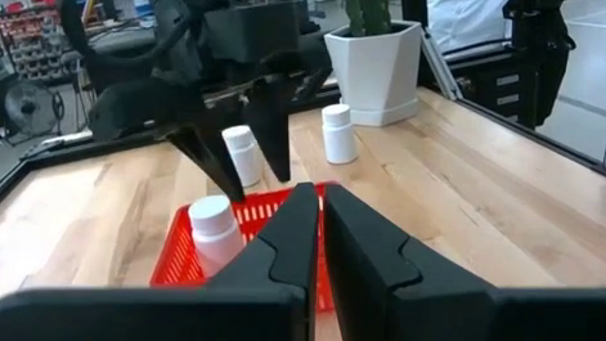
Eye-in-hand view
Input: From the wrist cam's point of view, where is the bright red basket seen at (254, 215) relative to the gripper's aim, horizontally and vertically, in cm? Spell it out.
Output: left by four centimetres; down by fifteen centimetres
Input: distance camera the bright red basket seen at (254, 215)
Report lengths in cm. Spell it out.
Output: thirty-eight centimetres
